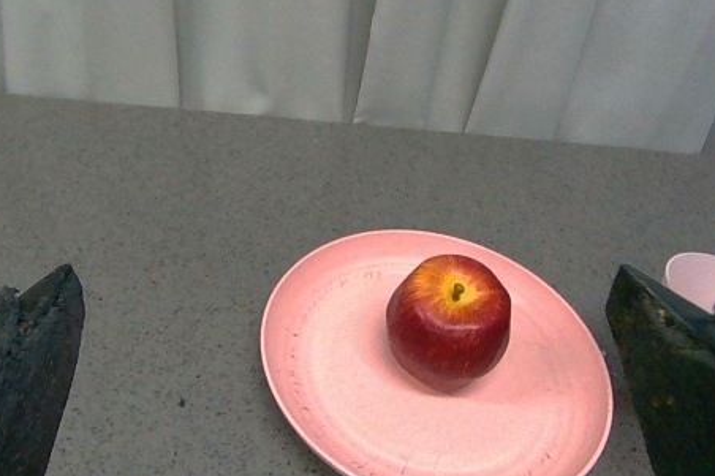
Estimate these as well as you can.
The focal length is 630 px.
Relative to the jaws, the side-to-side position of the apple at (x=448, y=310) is 9.2 centimetres to the right.
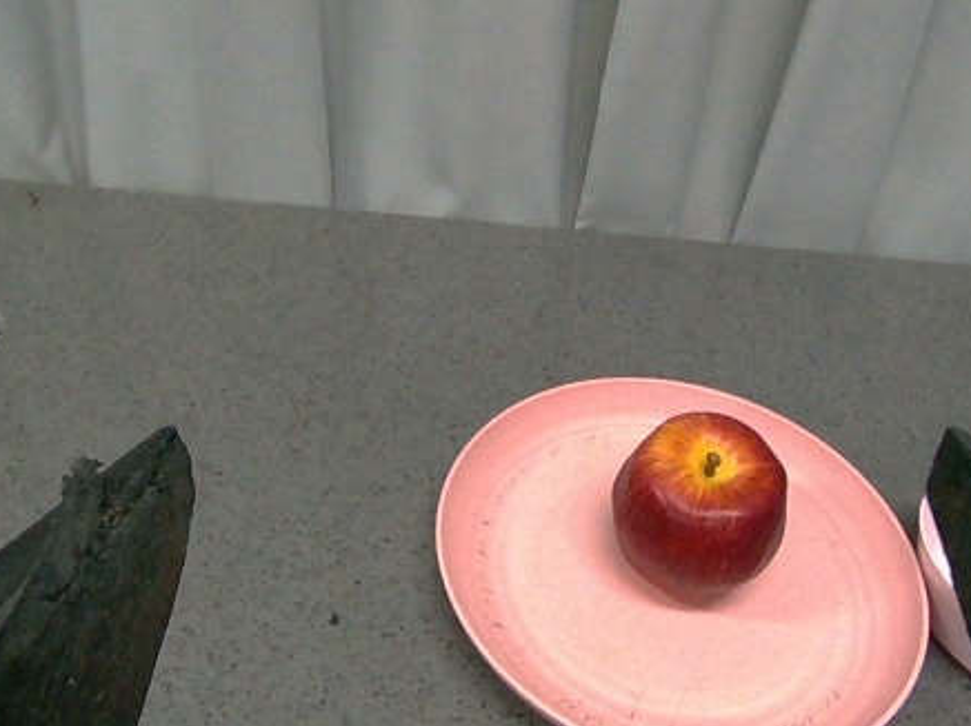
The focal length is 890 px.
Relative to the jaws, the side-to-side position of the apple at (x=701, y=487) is 9.2 centimetres to the right.
